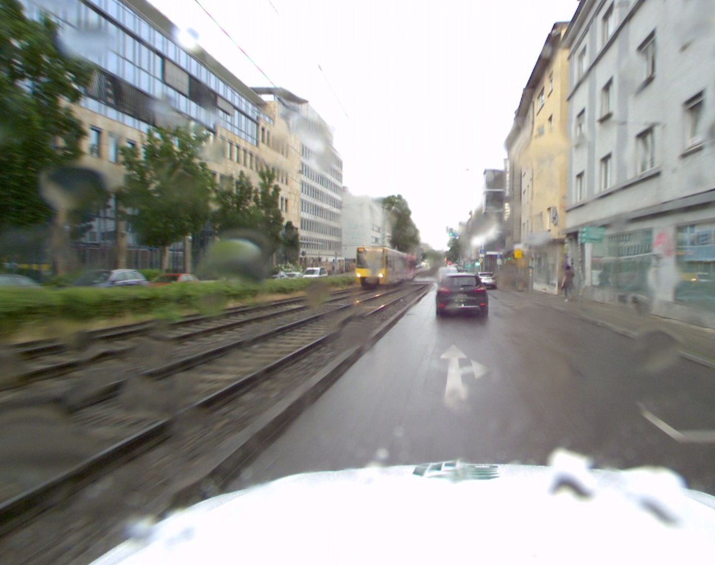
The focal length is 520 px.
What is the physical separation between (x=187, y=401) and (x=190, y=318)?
34.6ft

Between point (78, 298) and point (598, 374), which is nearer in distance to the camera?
point (598, 374)

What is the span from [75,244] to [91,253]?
1.28 metres

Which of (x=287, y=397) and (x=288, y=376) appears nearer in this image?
(x=287, y=397)

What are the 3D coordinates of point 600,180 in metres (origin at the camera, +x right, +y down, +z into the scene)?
(10.50, -4.35, 20.65)

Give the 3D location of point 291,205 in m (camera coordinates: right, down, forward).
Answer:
(-7.63, -9.66, 67.80)

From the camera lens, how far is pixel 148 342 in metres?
12.7

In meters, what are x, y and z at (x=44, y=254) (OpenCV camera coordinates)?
(-15.54, -1.48, 29.85)

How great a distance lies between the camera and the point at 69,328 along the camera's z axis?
13.0 metres

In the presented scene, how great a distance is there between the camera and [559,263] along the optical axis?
2873 cm

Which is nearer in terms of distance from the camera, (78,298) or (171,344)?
(171,344)

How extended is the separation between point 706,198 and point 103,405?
12.3 metres

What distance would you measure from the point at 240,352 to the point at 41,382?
3318 mm

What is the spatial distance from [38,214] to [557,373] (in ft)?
70.2

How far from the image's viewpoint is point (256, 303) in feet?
74.6

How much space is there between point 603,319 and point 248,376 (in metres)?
10.1

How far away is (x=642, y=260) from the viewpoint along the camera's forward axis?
1546 centimetres

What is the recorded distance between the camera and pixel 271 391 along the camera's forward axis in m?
7.04

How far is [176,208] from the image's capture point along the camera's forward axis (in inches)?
1373

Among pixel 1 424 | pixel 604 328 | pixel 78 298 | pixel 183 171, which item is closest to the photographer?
pixel 1 424

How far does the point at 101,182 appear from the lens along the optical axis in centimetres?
3288

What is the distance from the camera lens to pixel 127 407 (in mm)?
6719

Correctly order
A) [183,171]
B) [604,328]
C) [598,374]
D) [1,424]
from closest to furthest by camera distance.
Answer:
[1,424] < [598,374] < [604,328] < [183,171]
